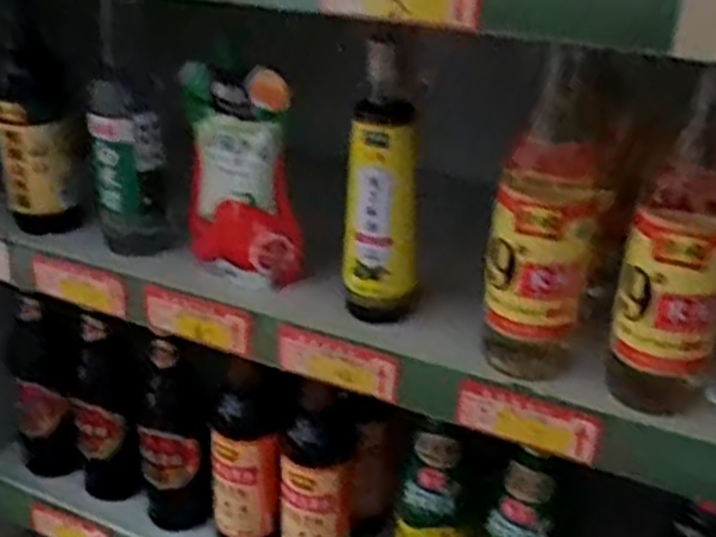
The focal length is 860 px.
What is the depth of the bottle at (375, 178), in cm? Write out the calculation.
Edges: (380, 36), (380, 322)
Real span ~ 20.4 cm
Span in the image = 322 - 36 = 286 px
Depth = focal length * real span / span in the image = 860 * 20.4 / 286 = 61.3 cm
